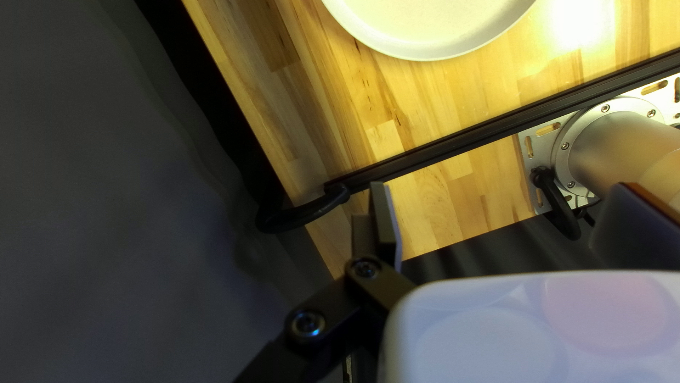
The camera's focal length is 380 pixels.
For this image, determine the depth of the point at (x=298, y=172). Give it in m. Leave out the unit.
0.461
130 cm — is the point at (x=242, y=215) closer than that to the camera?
Yes.
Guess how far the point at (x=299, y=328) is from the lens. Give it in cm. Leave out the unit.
9.2
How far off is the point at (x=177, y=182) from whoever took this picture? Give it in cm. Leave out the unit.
43.0
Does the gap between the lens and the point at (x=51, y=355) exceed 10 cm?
Yes.
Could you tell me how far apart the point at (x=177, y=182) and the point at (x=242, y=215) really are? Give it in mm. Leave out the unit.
109
